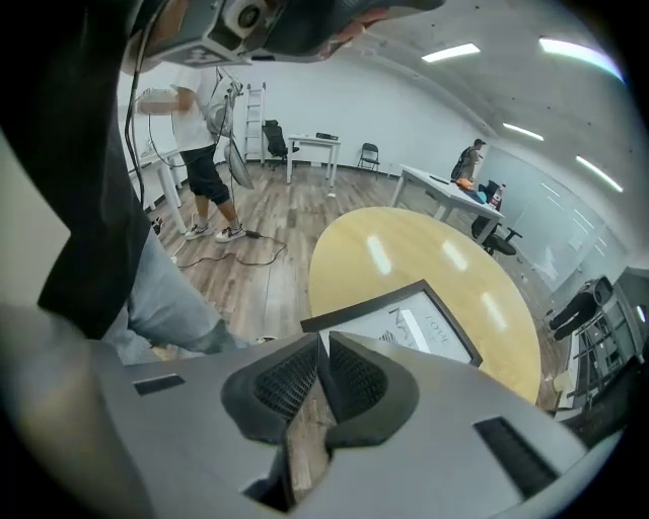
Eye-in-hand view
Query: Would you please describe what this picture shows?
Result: A wide-angle view from a gripper shows a bright room with a wood-look floor, a round yellow table holding a framed item, white desks, chairs and a few people.
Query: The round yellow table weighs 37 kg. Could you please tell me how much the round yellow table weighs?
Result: The round yellow table weighs 37 kg.
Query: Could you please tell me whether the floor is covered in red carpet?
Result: No, it isn't.
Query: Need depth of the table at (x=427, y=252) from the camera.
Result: 30.4 cm
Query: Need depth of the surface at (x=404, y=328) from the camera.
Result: 16.0 cm
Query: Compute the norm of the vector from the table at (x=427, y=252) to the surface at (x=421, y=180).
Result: 89.0 cm
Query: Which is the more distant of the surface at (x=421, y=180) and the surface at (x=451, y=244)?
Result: The surface at (x=421, y=180)
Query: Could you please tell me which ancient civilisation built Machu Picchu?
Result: Machu Picchu was built by the Inca civilisation.
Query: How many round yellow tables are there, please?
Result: Just one.
